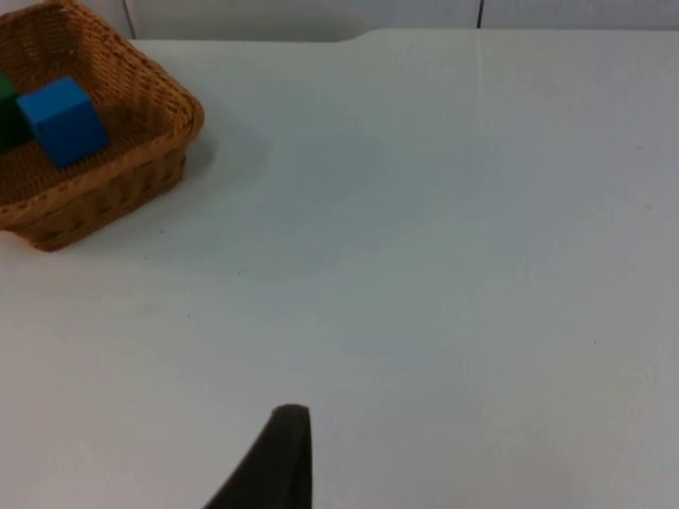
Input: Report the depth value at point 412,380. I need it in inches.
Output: 17.4 in.
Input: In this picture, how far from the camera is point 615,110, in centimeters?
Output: 62.2 cm.
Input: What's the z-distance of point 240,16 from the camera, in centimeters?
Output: 73.5 cm.
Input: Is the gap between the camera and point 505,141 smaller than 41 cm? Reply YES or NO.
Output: NO.
